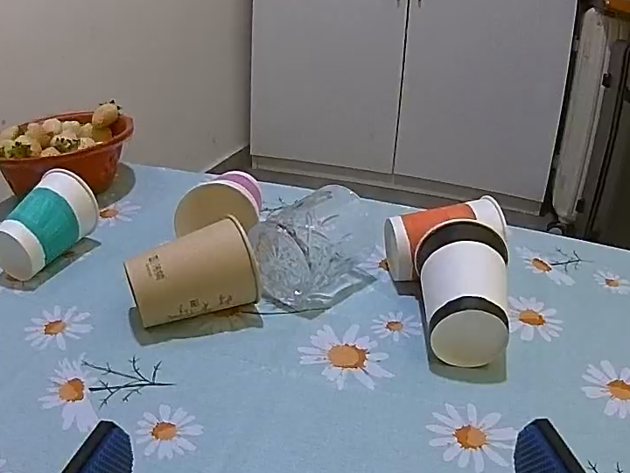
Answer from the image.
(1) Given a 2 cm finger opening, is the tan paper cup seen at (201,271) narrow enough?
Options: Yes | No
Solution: No
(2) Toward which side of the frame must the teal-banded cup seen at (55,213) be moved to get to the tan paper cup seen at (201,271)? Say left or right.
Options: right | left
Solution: right
